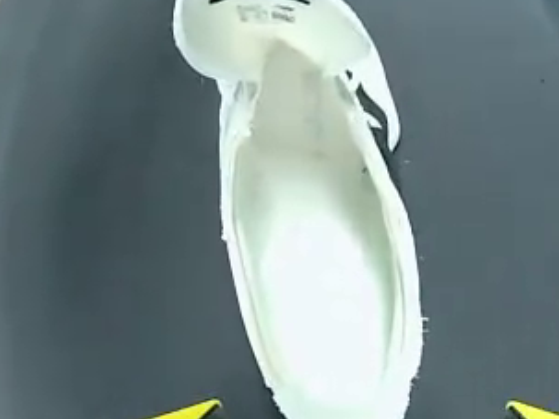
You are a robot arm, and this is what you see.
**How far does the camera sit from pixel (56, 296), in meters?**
Looks like 0.262 meters.

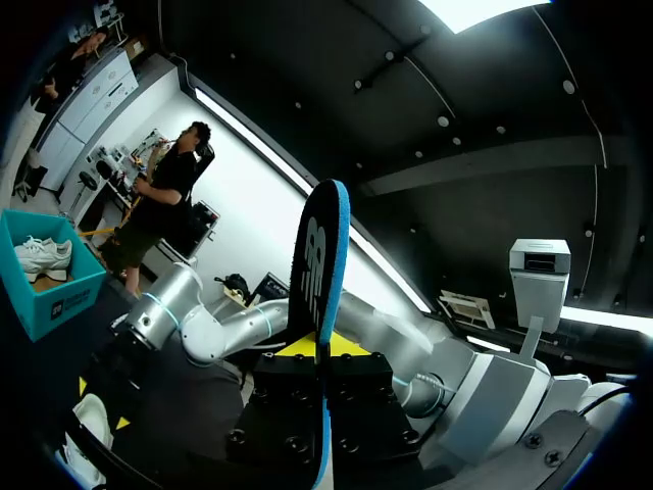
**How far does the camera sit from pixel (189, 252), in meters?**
Looks like 2.214 meters.

